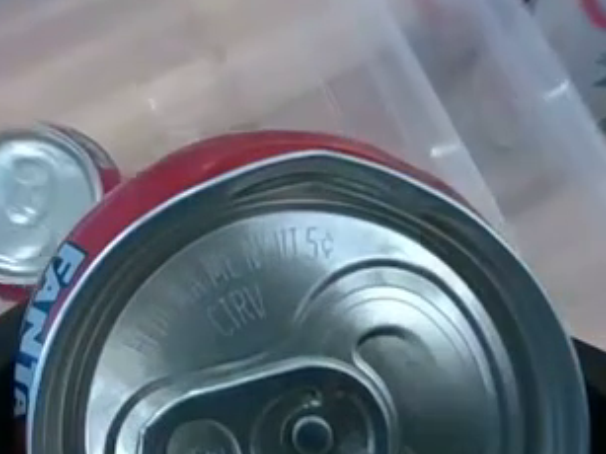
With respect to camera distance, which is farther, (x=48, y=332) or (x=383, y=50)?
(x=383, y=50)

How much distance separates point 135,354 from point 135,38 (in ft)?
1.019

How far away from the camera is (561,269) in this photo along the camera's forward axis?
1.159 feet

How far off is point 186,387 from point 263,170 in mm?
25

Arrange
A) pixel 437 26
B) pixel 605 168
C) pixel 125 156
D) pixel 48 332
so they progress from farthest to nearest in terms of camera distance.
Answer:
pixel 437 26
pixel 125 156
pixel 605 168
pixel 48 332

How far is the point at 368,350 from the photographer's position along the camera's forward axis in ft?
0.235

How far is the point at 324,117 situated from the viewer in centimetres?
35.0

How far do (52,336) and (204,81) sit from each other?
0.969ft

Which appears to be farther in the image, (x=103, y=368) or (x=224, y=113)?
(x=224, y=113)

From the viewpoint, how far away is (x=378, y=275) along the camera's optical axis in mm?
73

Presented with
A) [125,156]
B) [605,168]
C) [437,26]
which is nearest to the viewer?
[605,168]

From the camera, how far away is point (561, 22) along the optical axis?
0.240 m

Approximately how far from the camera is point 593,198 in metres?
0.202

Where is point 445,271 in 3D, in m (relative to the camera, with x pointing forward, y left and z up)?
(0.073, -0.015, -0.005)

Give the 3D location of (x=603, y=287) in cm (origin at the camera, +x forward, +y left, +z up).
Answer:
(35.5, -15.1, -3.0)

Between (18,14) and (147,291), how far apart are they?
0.331m

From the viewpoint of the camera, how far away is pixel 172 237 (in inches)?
2.77

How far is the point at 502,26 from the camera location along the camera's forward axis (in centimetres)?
20.6

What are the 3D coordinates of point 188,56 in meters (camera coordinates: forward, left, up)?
(0.346, 0.064, 0.095)

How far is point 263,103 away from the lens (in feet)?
1.141
